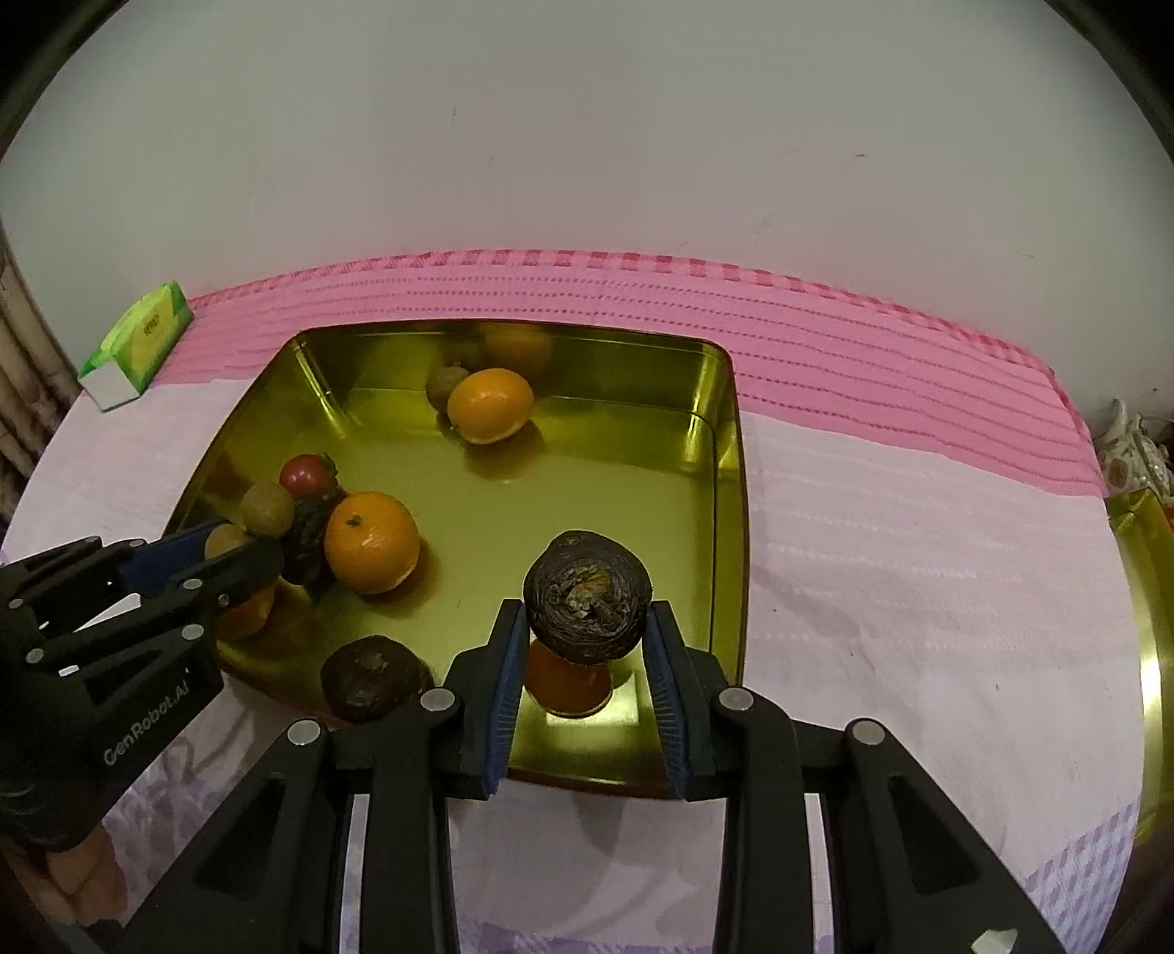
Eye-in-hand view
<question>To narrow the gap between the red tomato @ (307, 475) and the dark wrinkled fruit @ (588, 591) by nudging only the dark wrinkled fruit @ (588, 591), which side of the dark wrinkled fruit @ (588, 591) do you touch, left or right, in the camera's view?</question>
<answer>right</answer>
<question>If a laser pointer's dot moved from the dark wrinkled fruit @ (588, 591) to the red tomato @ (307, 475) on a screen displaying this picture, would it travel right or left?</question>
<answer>left</answer>
